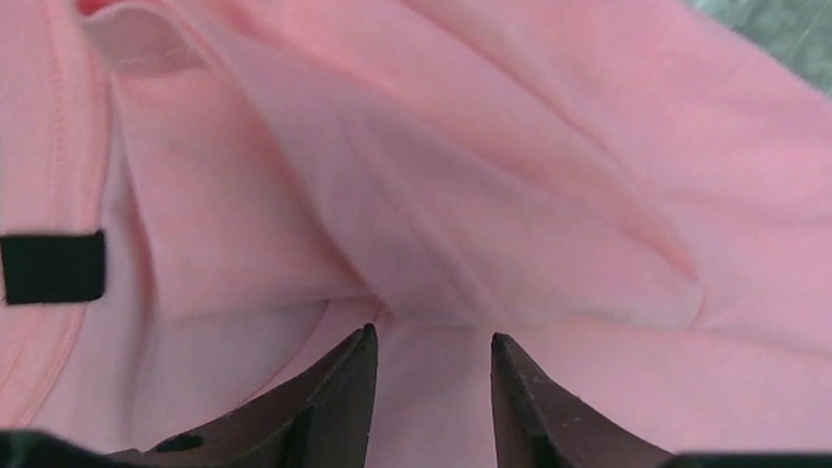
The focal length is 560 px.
[request] If the camera had to dodge the small black tag at (49, 270), which way should it dodge, right or left?
A. right
B. left
[reply] A.
[request] Trimming one side off the image so that the small black tag at (49, 270) is cut out, which side goes, the right or left?
A. right
B. left
[reply] B.
